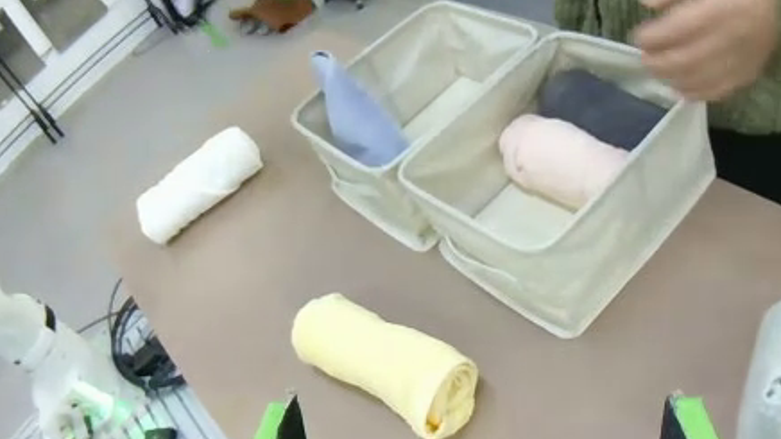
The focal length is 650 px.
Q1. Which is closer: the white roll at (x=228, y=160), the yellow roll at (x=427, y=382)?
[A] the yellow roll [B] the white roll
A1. A

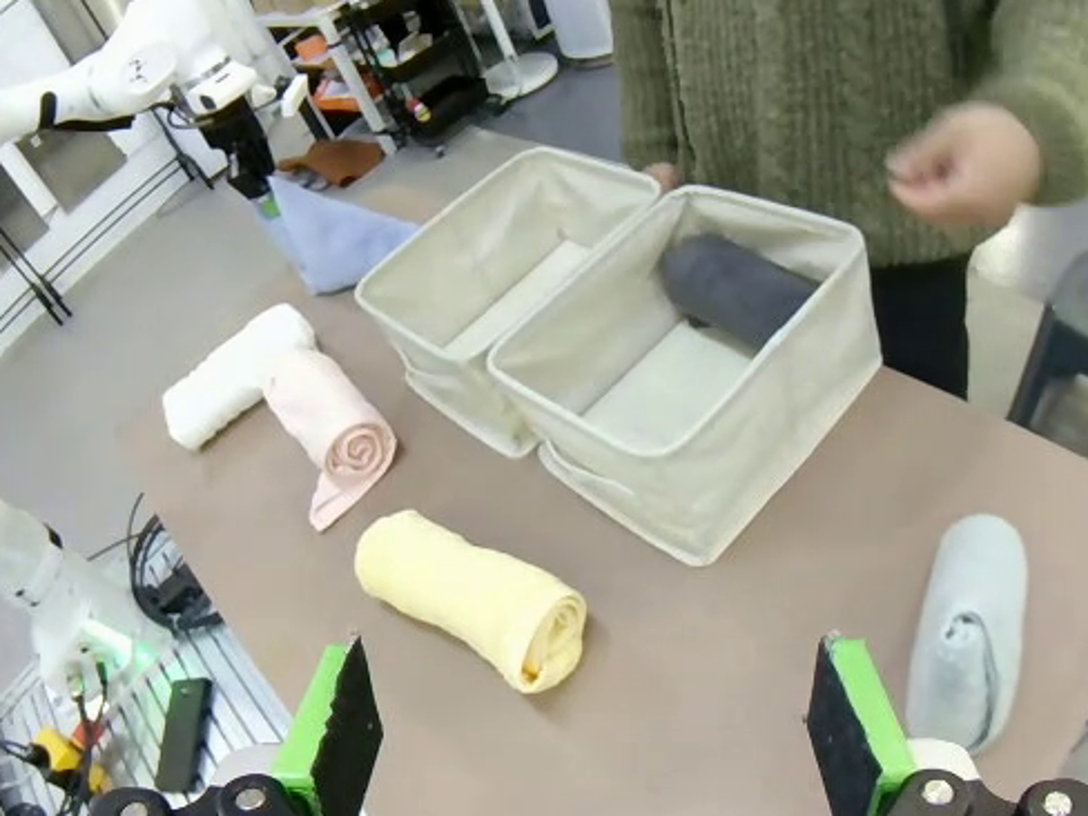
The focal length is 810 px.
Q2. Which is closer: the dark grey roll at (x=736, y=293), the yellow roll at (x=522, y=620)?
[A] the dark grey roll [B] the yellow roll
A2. B

